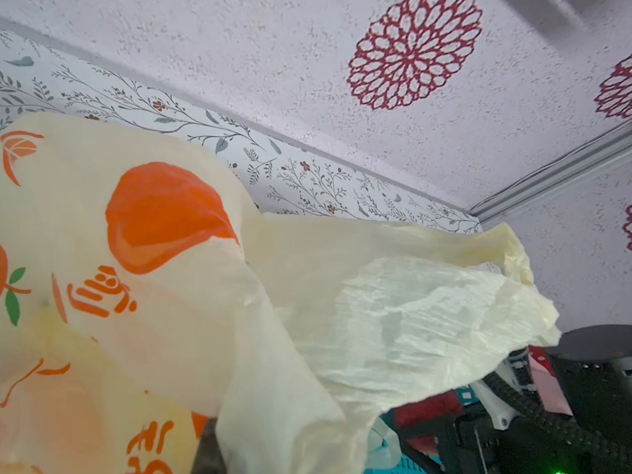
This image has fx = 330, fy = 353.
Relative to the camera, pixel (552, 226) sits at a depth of 83.6 cm.
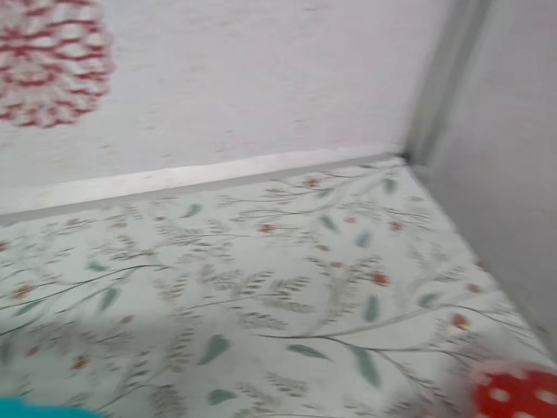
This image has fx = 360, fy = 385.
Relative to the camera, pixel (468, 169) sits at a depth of 48.0 cm.
